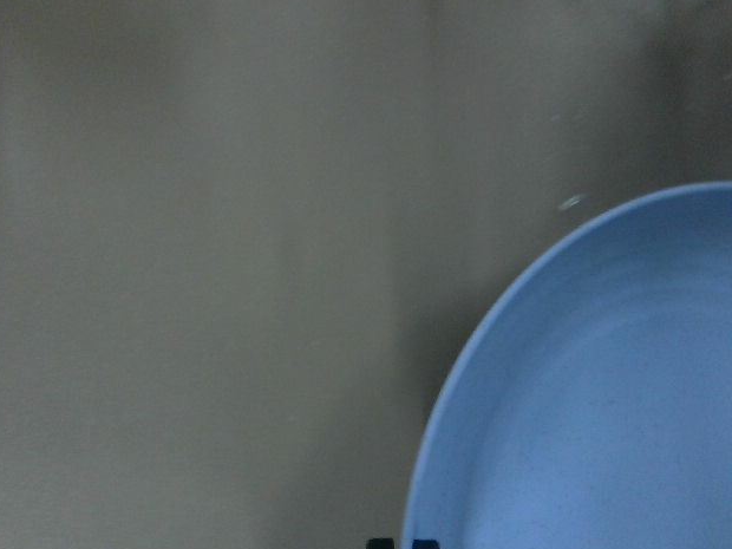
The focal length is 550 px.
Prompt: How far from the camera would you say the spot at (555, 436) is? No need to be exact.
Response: ~0.19 metres

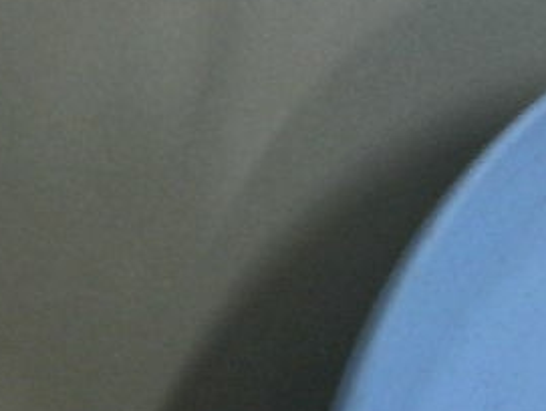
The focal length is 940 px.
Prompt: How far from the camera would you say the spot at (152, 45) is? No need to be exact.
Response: ~0.16 metres

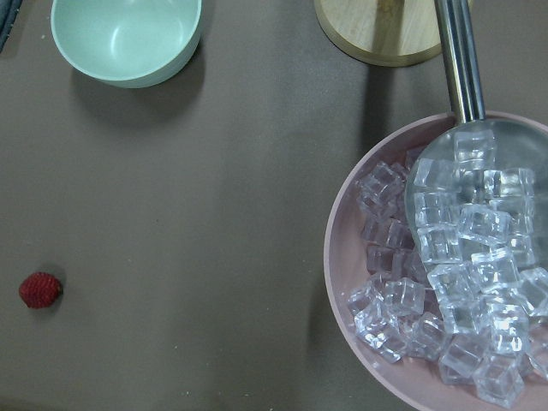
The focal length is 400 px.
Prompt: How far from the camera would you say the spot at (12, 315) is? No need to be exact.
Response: ~0.36 metres

